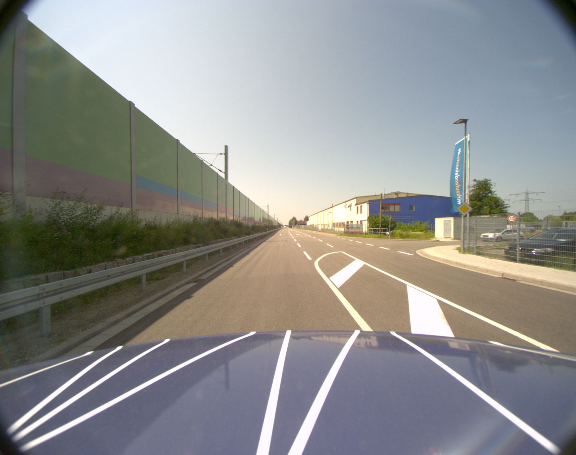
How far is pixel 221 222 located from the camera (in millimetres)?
18245

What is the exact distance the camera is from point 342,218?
187 feet

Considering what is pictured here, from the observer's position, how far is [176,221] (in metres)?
11.1

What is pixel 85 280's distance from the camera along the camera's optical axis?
4958 mm

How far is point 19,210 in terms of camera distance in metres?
5.00

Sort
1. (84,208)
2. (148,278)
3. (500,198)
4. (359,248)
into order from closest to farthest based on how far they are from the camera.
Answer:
(148,278), (84,208), (359,248), (500,198)

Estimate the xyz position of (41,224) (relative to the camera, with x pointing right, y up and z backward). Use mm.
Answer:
(-6700, 139, -5471)

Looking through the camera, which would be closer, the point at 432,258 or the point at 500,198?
the point at 432,258

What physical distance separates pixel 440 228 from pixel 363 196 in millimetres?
19696

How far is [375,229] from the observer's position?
36028 millimetres

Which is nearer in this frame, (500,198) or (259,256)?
(259,256)

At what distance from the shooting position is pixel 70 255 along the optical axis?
5.05 m

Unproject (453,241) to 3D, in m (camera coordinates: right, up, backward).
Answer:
(20.33, -1.47, -25.05)

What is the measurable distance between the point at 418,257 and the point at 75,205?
1459 centimetres

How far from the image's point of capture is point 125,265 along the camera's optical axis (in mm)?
6185

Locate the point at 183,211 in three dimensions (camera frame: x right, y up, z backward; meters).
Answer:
(-6.84, 1.18, -13.04)

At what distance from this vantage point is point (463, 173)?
13894 millimetres

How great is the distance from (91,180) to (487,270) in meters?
14.6

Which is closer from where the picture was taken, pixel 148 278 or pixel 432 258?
pixel 148 278

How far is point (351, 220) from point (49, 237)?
49.0 metres

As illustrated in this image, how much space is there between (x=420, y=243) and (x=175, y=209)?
890 inches

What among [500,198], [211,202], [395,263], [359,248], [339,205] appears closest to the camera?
[395,263]

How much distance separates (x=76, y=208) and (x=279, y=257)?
8.15 m
